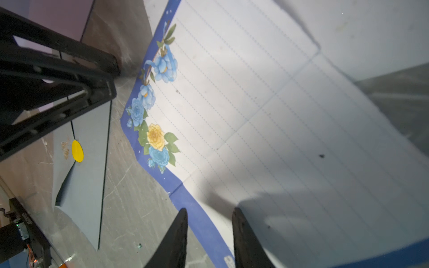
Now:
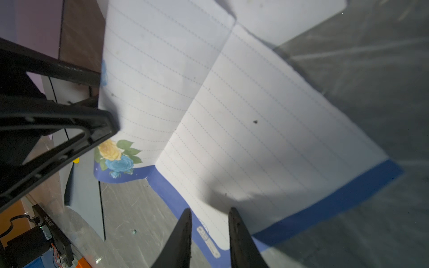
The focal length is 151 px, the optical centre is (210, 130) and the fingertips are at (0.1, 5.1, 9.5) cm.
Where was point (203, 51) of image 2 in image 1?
[276, 75]
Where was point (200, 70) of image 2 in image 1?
[265, 94]
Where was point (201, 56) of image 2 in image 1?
[270, 78]
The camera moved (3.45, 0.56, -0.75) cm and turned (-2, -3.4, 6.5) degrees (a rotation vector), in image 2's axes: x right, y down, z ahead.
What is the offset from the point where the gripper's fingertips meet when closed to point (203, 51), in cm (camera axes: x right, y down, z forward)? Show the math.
Same point in image 1: (276, 75)
Lens distortion: small
With the camera's turn undone = (276, 75) rotated by (2, 3.4, -6.5) degrees = (281, 59)
Parallax in x = 281 - 203 = 78 px
Pixels from centre = 281 - 210 = 71 px
Depth = (focal length · move right - pixels from centre · move ahead) / parallax = (151 · 3.45 - 71 · (-0.75)) / 78 = (520.95 - (-53.25)) / 78 = 574.2 / 78 = 7.4 cm
Right of the camera ≈ -0.3 cm
Down from the camera ≈ -3.6 cm
Offset = (right, down, depth) - fingertips = (-0.3, -3.6, 7.4) - (0.1, 5.1, 9.5) = (-0.4, -8.7, -2.1) cm
Between the fingers? no
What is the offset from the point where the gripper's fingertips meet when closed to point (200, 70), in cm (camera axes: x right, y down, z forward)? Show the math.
Same point in image 1: (265, 94)
Lens distortion: small
With the camera's turn undone = (265, 94) rotated by (2, 3.4, -6.5) degrees = (271, 81)
Parallax in x = 271 - 200 = 71 px
Pixels from centre = 271 - 210 = 61 px
Depth = (focal length · move right - pixels from centre · move ahead) / parallax = (151 · 3.45 - 61 · (-0.75)) / 71 = (520.95 - (-45.75)) / 71 = 566.7 / 71 = 8.0 cm
Right of the camera ≈ -0.5 cm
Down from the camera ≈ -3.0 cm
Offset = (right, down, depth) - fingertips = (-0.5, -3.0, 8.0) - (0.1, 5.1, 9.5) = (-0.6, -8.1, -1.5) cm
Between the fingers? no
